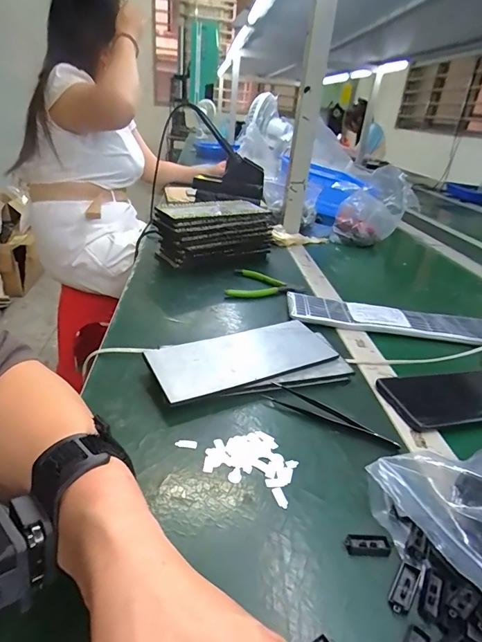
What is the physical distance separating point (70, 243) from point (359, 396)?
0.942 meters

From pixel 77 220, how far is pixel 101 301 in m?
0.243

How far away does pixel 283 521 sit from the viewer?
27.8 centimetres

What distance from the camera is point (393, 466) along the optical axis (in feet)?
0.916

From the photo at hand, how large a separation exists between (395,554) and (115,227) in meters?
1.086

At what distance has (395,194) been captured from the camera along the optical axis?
867mm

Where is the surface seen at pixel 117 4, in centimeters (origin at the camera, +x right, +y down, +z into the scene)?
(-30.9, -79.2, 96.8)

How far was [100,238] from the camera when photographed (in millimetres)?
1098

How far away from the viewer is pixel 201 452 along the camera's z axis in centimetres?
32.3

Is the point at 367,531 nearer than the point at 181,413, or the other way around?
the point at 367,531

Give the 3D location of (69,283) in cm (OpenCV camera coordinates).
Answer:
(-49.2, -10.8, 111.2)

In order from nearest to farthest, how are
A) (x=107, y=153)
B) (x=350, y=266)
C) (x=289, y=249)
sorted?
1. (x=289, y=249)
2. (x=350, y=266)
3. (x=107, y=153)

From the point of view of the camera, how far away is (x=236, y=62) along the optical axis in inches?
90.40

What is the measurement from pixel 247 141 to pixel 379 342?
1.112 meters

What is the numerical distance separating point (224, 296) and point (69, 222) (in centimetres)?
70.5

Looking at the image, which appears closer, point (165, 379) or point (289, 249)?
point (165, 379)

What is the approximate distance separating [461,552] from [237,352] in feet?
0.817

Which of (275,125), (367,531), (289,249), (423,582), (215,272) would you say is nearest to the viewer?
(423,582)

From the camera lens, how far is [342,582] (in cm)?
24.3

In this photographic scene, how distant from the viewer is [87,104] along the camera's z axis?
3.361 feet

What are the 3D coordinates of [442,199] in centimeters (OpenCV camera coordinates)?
(89.3, -53.7, 171.2)

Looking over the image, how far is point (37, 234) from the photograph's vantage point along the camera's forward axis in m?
1.102

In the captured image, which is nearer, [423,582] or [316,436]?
[423,582]
